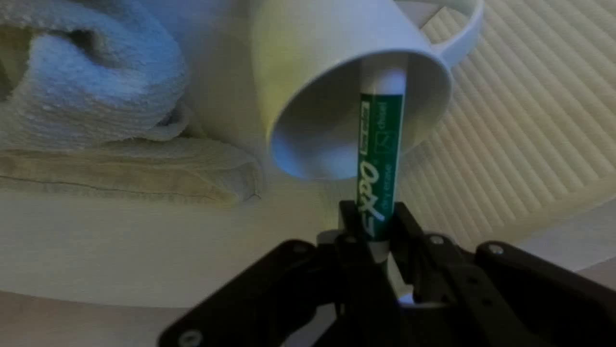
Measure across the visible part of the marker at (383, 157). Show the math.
Real size ≈ 1.5 cm
Endpoints: (358, 157), (398, 158)
Size in the image = √((398 − 358)² + (158 − 157)²) = 40 px
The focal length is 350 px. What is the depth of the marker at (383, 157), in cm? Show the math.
Distance = focal length × real size / size in the image = 350 × 1.5 / 40 = 13.1 cm
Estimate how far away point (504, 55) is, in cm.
20.3
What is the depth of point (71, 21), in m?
0.143
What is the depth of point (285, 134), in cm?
15.5
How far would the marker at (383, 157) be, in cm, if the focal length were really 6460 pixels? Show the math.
Distance = focal length × real size / size in the image = 6460 × 1.5 / 40 = 242.2 cm
